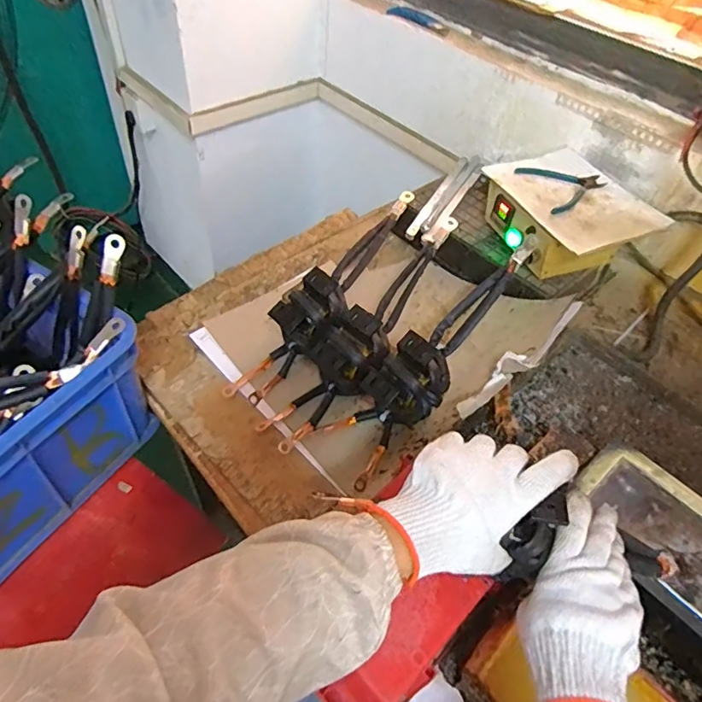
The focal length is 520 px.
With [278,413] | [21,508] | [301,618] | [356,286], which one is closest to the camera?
[301,618]

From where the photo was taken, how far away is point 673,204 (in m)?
0.85

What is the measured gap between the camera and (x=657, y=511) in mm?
556

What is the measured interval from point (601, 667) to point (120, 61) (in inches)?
57.47

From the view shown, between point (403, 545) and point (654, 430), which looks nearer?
point (403, 545)

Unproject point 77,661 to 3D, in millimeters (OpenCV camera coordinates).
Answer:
(-132, 150, 249)

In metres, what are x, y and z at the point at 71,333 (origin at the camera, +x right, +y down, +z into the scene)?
(-0.364, -0.023, 0.671)

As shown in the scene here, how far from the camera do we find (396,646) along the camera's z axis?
427 mm

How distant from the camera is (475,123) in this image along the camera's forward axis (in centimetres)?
104.4

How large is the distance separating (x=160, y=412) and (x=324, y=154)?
101.6 centimetres

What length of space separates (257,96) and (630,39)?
808mm

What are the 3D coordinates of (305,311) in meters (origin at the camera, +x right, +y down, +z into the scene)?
(-0.065, -0.056, 0.732)

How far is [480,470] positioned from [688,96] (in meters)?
0.79

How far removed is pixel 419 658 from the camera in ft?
1.39

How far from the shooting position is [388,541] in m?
0.35

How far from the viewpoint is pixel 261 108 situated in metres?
1.30

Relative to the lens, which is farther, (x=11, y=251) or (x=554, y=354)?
(x=554, y=354)

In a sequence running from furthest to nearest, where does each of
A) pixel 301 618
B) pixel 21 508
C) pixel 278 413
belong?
pixel 278 413 → pixel 21 508 → pixel 301 618

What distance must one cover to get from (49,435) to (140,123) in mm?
1027

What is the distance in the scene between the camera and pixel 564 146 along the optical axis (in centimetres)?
92.1

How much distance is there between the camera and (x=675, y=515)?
0.56 metres

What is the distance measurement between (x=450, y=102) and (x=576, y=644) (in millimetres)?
1017

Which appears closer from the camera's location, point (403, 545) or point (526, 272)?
point (403, 545)
